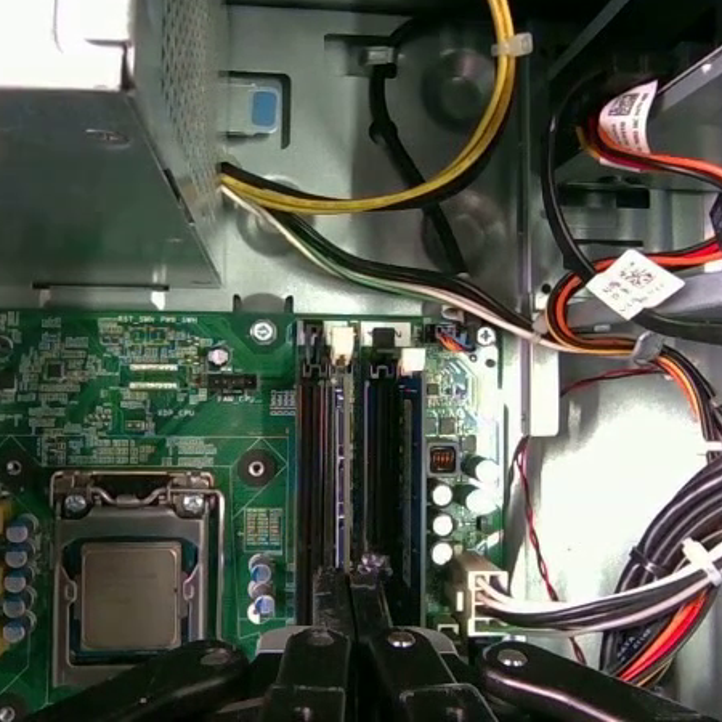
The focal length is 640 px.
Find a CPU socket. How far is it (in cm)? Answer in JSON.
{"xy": [138, 538], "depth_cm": 19.5}
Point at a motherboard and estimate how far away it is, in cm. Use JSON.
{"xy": [48, 498], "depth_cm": 19.7}
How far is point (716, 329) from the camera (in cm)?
14.8
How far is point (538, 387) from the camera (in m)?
0.217
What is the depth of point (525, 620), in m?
0.172
